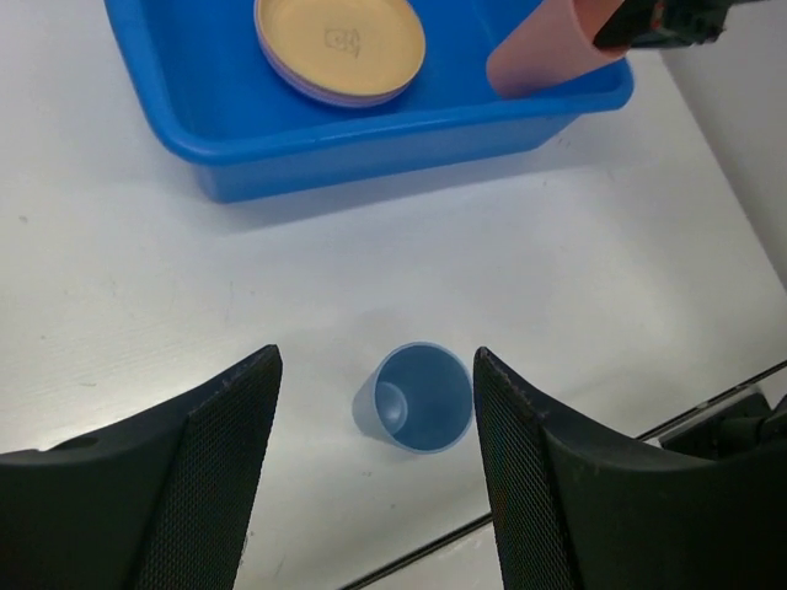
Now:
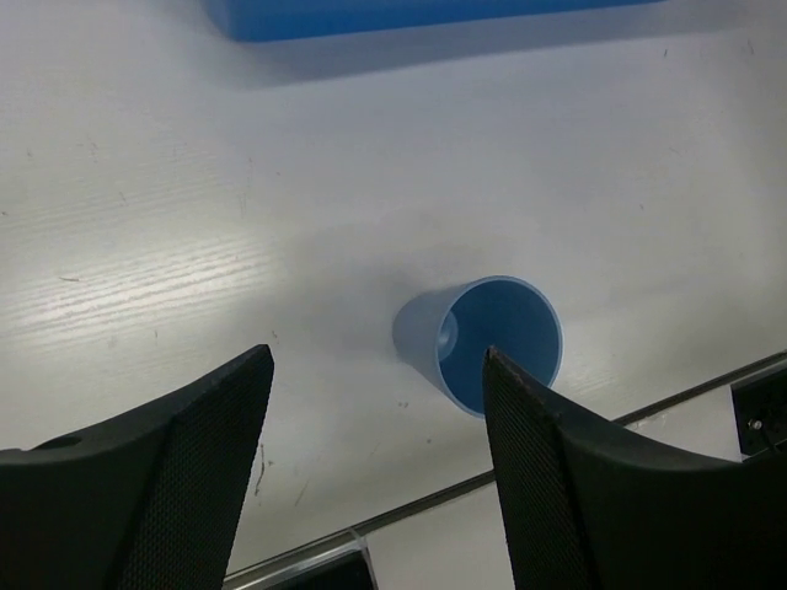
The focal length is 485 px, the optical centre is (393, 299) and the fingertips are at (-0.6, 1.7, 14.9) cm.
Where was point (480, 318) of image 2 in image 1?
[424, 393]
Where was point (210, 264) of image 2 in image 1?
[201, 366]
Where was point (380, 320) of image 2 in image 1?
[341, 402]
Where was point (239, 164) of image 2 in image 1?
[222, 288]
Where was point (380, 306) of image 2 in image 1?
[341, 391]
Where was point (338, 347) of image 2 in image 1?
[308, 426]
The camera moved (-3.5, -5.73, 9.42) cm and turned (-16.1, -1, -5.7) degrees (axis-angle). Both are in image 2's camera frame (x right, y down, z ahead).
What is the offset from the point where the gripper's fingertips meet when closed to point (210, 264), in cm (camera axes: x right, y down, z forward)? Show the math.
Same point in image 1: (201, 366)
Lens distortion: small
With the camera's turn undone = (201, 366) rotated by (16.1, 1, 5.7) degrees = (211, 210)
Parallax in y = 210 - 264 = -54 px
Pixels from centre = 210 - 299 = -89 px
Depth = (focal length × move down - pixels from centre × move ahead) / parallax = (485 × (-5.73) - (-89) × 9.42) / (-54) = (-2779.05 - (-838.38)) / (-54) = -1940.67 / (-54) = 35.9 cm
Right of the camera = (x - centre x) × depth / focal length = (210 - 393) × 35.9 / 485 = -13.5 cm
Down from the camera = (y - centre y) × depth / focal length = (264 - 299) × 35.9 / 485 = -2.6 cm
Offset = (right, down, depth) - fingertips = (-13.5, -2.6, 35.9) - (-0.6, 1.7, 14.9) = (-12.9, -4.3, 21.0) cm
If I closed now, would that point be between the fingertips? no
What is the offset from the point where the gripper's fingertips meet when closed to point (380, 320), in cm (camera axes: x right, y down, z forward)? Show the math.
Same point in image 1: (341, 402)
Lens distortion: small
With the camera's turn undone = (341, 402) rotated by (16.1, 1, 5.7) degrees = (347, 259)
Parallax in y = 259 - 320 = -61 px
Pixels from centre = 259 - 299 = -40 px
Depth = (focal length × move down - pixels from centre × move ahead) / parallax = (485 × (-5.73) - (-40) × 9.42) / (-61) = (-2779.05 - (-376.8)) / (-61) = -2402.25 / (-61) = 39.4 cm
Right of the camera = (x - centre x) × depth / focal length = (380 - 393) × 39.4 / 485 = -1.1 cm
Down from the camera = (y - centre y) × depth / focal length = (320 - 299) × 39.4 / 485 = 1.7 cm
Offset = (right, down, depth) - fingertips = (-1.1, 1.7, 39.4) - (-0.6, 1.7, 14.9) = (-0.5, 0.0, 24.5) cm
If I closed now, would that point be between the fingertips? no
